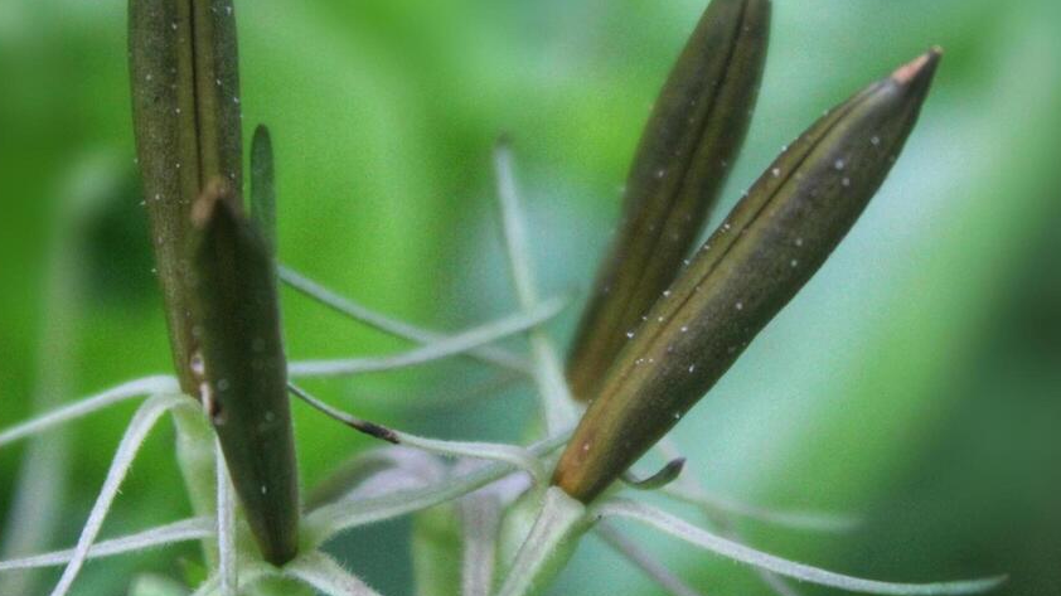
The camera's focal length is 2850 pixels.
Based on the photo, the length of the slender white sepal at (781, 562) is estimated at 1.6cm.
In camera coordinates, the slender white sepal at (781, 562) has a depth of 10.8cm.
